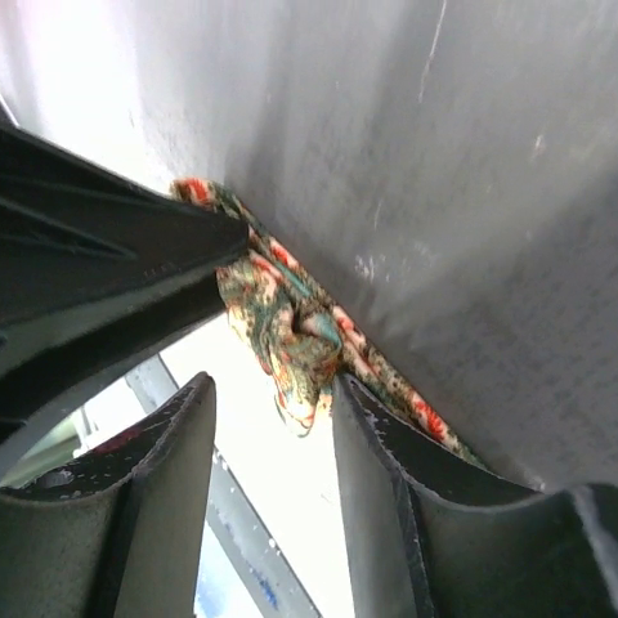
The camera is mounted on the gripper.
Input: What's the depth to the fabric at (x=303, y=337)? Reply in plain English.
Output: 147 mm from the camera.
